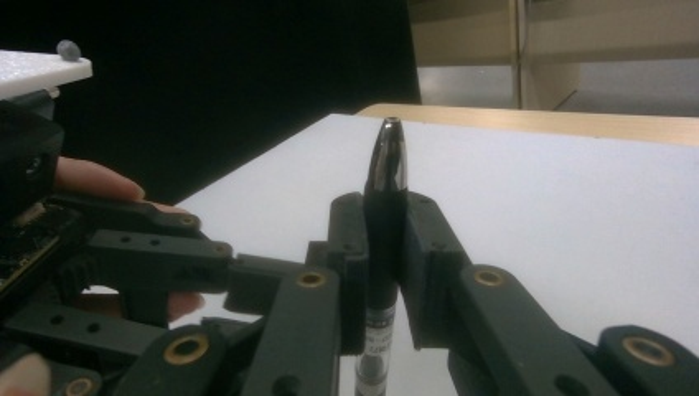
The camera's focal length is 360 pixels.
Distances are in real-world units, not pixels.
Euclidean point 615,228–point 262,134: 80.9 cm
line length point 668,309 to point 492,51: 161.6 cm
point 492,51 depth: 156.6 cm
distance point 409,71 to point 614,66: 142.5 cm
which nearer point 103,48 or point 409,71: point 103,48
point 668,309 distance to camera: 18.4 cm
